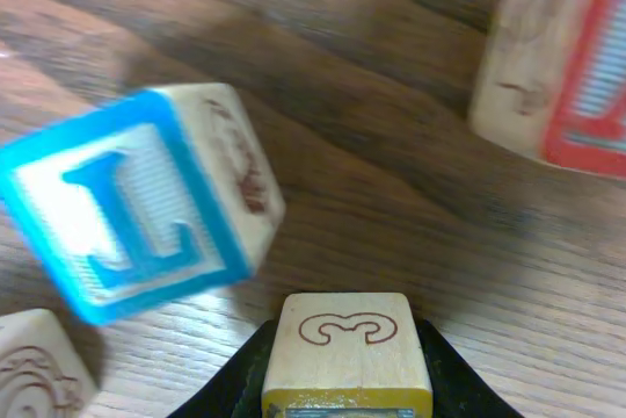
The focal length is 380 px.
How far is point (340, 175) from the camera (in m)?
0.08
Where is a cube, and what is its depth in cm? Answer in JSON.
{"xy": [30, 381], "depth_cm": 8.6}
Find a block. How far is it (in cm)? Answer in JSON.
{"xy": [136, 187], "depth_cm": 5.3}
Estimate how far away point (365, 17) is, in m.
0.07
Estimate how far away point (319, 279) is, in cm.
9.2
